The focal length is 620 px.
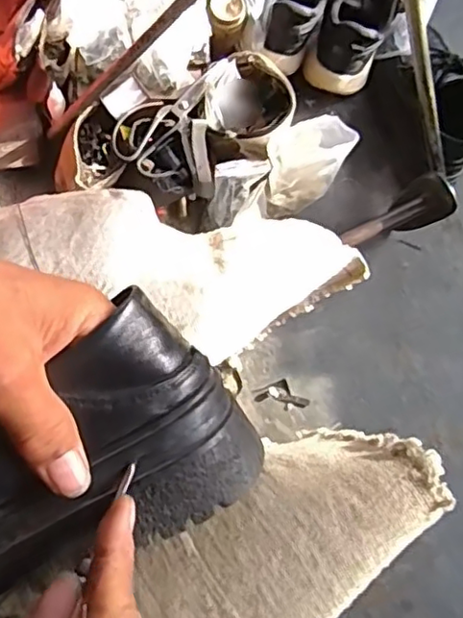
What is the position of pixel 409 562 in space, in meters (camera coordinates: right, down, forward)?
(0.186, 0.269, 0.752)

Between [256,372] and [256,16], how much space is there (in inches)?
17.13

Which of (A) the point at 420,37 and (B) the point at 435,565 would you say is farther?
(B) the point at 435,565

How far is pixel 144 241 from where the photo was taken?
1.160ft

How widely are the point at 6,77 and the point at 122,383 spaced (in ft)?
1.932

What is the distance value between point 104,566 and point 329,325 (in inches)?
22.55

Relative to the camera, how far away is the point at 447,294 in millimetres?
816

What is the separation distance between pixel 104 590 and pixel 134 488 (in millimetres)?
45

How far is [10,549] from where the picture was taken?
0.265 meters

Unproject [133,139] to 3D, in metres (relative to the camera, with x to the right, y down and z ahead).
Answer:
(-0.118, -0.202, 0.707)

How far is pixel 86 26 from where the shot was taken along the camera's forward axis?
2.190ft

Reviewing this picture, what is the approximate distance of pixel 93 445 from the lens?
0.887 ft

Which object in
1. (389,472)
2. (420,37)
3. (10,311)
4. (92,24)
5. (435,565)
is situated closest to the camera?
(10,311)

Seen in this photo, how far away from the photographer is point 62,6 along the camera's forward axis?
65.5 cm

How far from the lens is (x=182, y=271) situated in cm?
35.3

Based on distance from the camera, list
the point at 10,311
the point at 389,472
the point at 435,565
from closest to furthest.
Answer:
the point at 10,311, the point at 389,472, the point at 435,565

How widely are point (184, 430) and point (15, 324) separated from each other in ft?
0.292

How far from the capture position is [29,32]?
2.157 ft

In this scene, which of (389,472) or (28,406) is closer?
(28,406)

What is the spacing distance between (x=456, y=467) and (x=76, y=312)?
2.086 feet

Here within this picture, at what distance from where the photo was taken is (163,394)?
0.907 ft

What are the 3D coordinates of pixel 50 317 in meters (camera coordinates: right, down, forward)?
(-0.075, 0.003, 0.250)

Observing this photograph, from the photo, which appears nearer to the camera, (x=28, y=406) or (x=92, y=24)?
(x=28, y=406)
